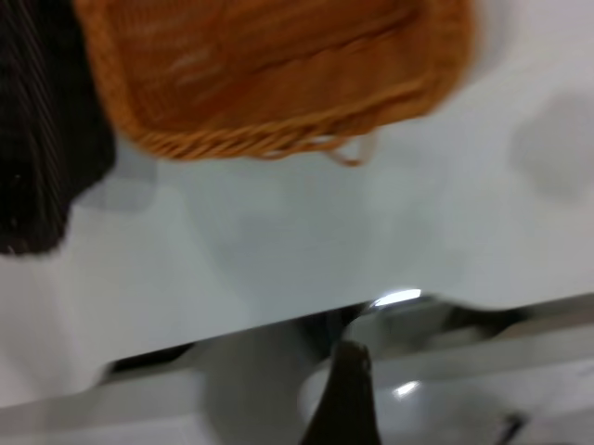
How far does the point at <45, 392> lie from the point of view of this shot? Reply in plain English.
In this image, the depth of the point at <45, 392> is roughly 58.6 centimetres.
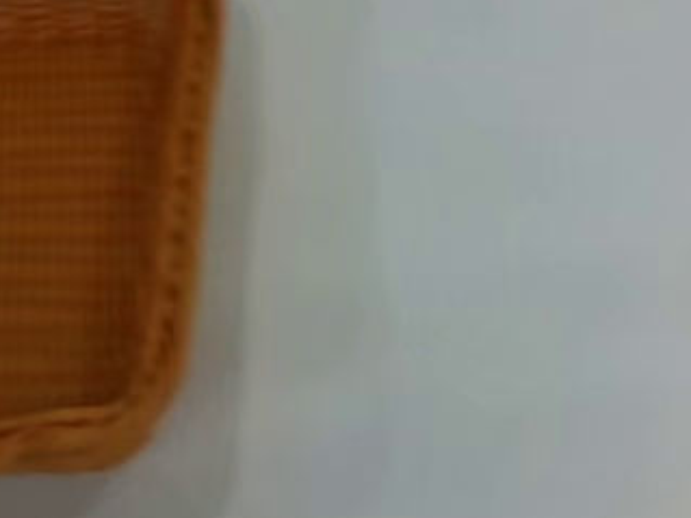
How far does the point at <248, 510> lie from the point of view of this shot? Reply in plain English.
In this image, the depth of the point at <248, 510> is roughly 50.0 centimetres.
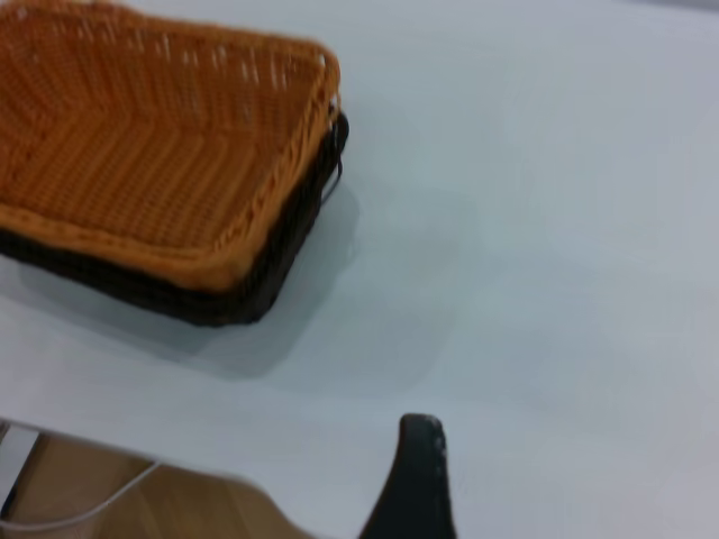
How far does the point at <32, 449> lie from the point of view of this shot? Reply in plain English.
In this image, the depth of the point at <32, 449> is roughly 120.9 centimetres.
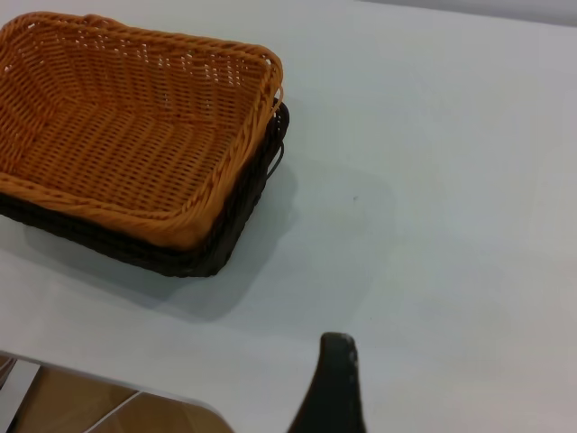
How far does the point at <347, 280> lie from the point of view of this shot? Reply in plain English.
In this image, the depth of the point at <347, 280> is roughly 51.7 centimetres.
